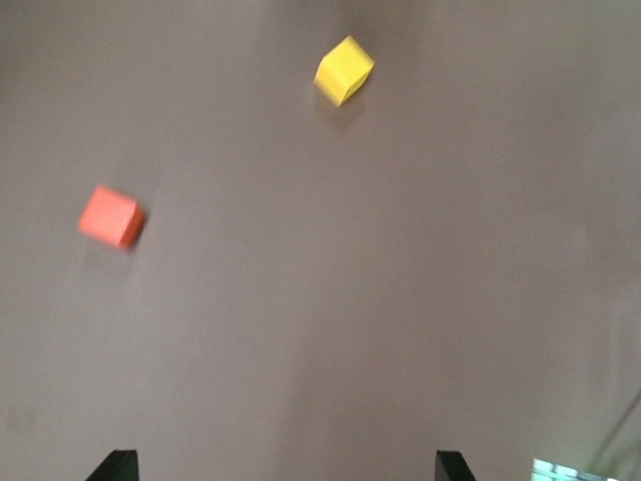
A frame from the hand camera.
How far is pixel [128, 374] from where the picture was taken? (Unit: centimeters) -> 58.3 cm.
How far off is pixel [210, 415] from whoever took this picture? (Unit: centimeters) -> 59.2 cm.
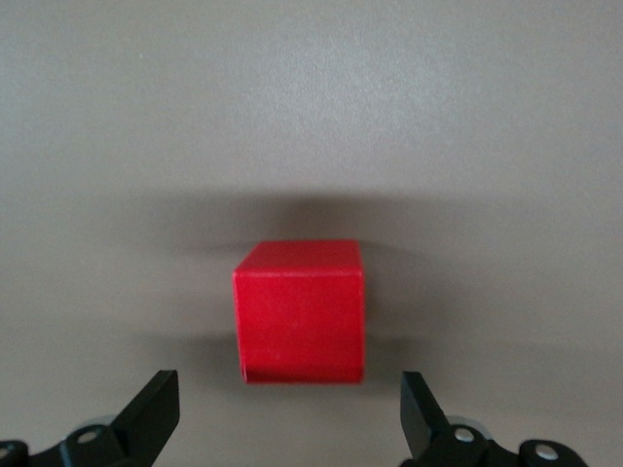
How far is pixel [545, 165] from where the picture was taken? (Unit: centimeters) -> 17.3 cm.
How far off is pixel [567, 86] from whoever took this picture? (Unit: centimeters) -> 16.5 cm.
